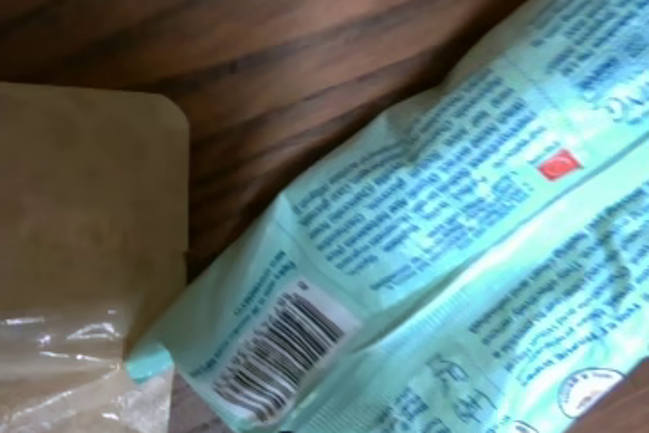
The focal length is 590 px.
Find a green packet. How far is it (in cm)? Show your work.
Location: (467, 271)
Endpoints: (396, 106), (615, 381)
Apparent size = sqrt((615 - 396)^2 + (381 - 106)^2) = 352 px
Physical size: about 6.4 cm
Distance from the camera = focal length * physical size / apparent size = 590 * 6.4 / 352 = 10.7 cm
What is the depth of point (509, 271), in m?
0.102
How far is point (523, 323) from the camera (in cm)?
10.4
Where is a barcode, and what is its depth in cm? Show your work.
Location: (300, 334)
Endpoints: (253, 330), (307, 374)
Apparent size = sqrt((307 - 253)^2 + (374 - 330)^2) = 70 px
Physical size: about 1.3 cm
Distance from the camera = focal length * physical size / apparent size = 590 * 1.3 / 70 = 11.0 cm
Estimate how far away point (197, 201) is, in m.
0.106
